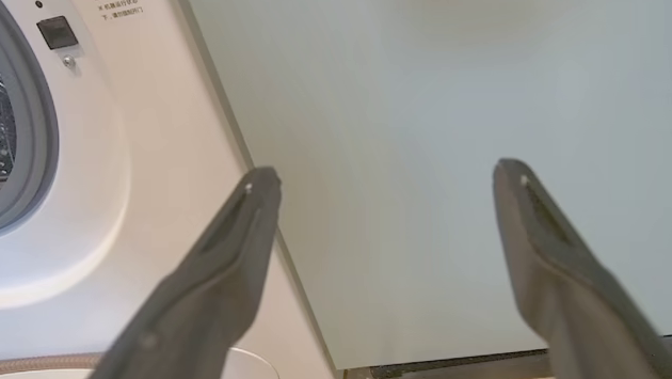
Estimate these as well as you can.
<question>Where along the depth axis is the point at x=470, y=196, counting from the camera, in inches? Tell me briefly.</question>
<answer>The depth of the point at x=470, y=196 is 16.7 in.</answer>
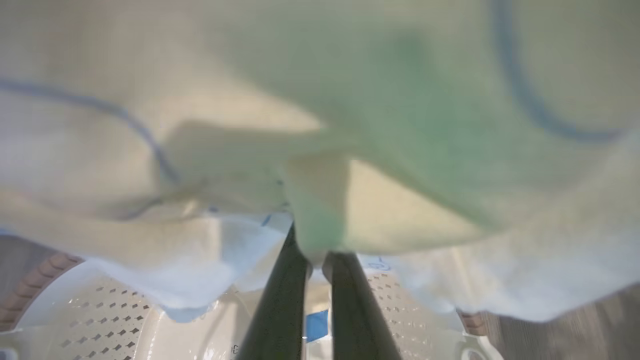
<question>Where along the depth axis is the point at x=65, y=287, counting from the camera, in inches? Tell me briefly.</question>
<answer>The depth of the point at x=65, y=287 is 6.9 in.</answer>
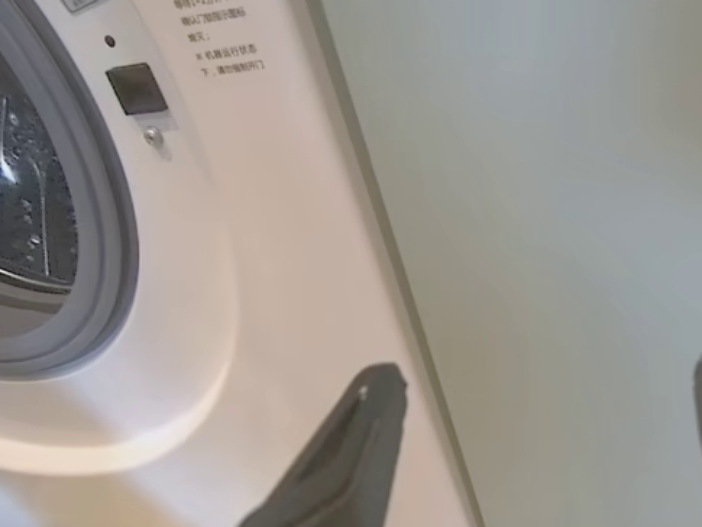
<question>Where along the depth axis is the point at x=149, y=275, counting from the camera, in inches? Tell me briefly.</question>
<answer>The depth of the point at x=149, y=275 is 17.4 in.</answer>
